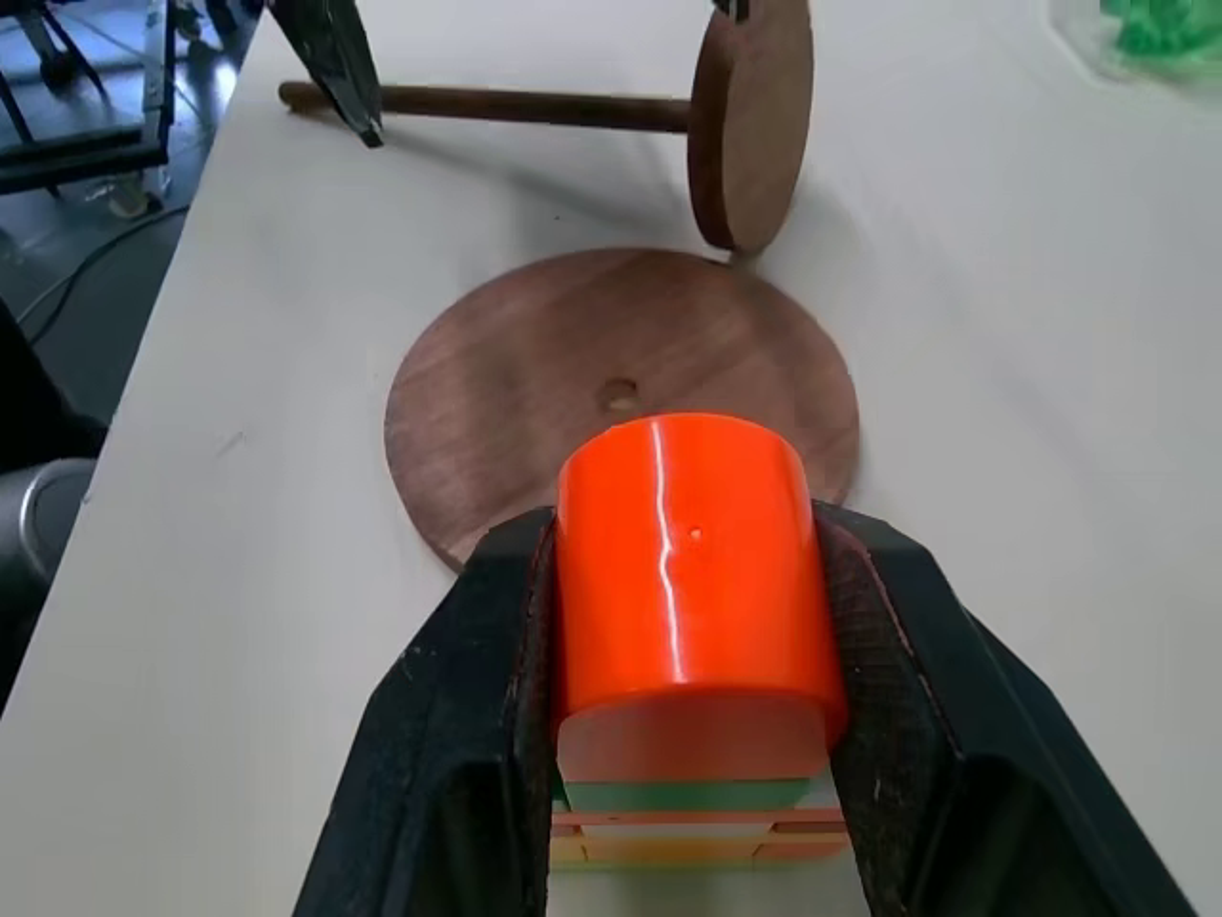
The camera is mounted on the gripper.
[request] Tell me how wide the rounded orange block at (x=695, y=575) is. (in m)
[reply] 0.03 m
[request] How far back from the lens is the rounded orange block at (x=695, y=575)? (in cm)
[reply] 8 cm
